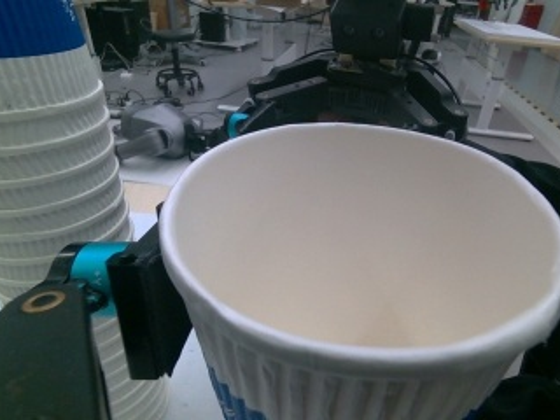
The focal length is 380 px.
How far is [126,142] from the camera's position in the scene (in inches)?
74.98

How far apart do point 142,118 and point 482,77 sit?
231.0 cm

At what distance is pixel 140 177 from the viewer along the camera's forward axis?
1.849 metres

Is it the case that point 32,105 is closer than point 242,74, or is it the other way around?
point 32,105

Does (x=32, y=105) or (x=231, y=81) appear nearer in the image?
(x=32, y=105)

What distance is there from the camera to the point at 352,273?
0.103m

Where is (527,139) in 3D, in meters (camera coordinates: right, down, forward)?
(1.717, -0.492, 2.487)

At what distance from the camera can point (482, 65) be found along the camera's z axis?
265.9 cm

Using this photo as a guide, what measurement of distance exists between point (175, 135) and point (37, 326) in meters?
1.952

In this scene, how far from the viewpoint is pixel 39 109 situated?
6.60 inches

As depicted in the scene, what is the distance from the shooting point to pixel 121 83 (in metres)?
3.122

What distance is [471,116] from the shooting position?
2797 mm

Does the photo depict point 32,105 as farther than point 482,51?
No

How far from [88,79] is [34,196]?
2.38 inches

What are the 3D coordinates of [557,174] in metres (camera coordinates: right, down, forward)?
(0.266, -0.034, 0.341)

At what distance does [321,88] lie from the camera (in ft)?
0.743

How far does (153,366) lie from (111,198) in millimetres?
152
